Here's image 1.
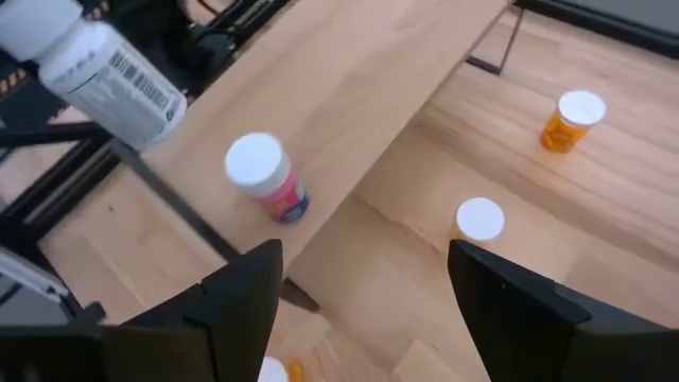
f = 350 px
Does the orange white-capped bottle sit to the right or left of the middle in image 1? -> right
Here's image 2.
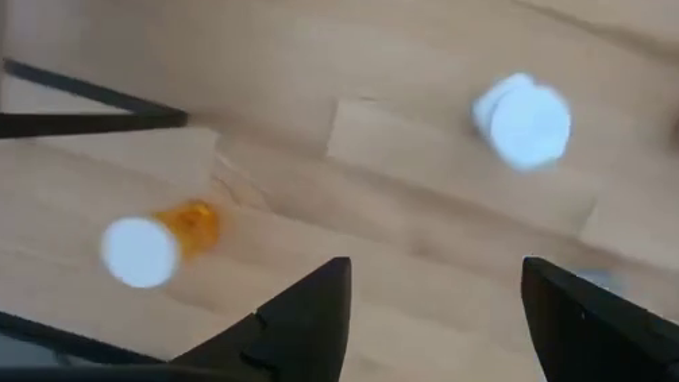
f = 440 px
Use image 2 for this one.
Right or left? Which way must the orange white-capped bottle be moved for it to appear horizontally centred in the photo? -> right
